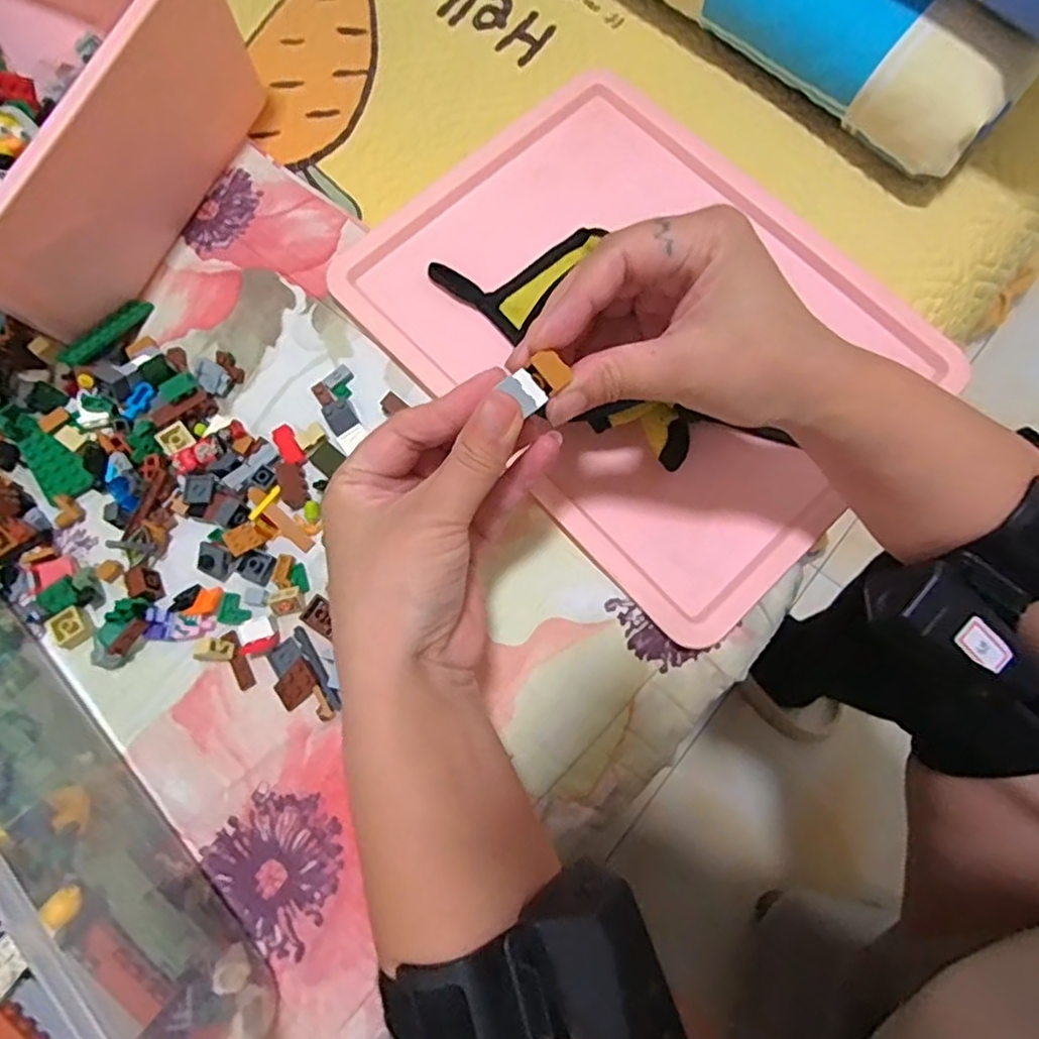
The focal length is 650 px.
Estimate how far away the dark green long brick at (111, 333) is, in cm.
38.9
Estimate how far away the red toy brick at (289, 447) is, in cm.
36.8
